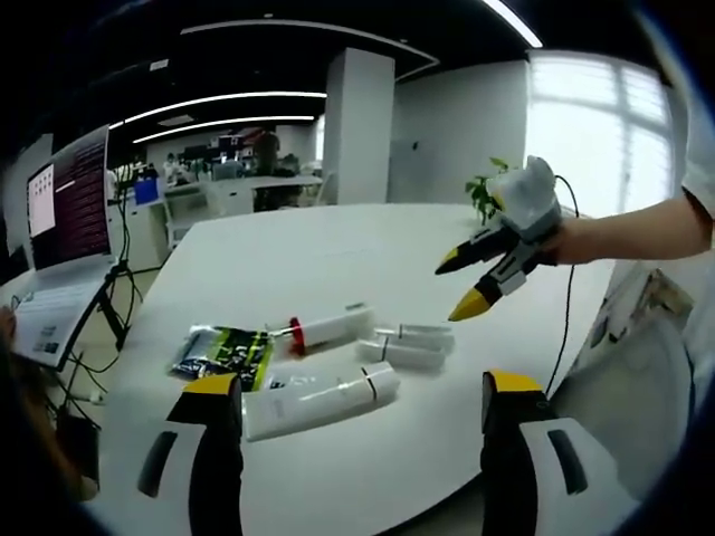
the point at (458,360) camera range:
31.8 cm.
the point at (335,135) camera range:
270.3 cm.
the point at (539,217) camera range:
19.1 cm.
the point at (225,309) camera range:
39.0 cm.
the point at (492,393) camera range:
8.0 cm.
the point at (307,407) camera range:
22.3 cm.
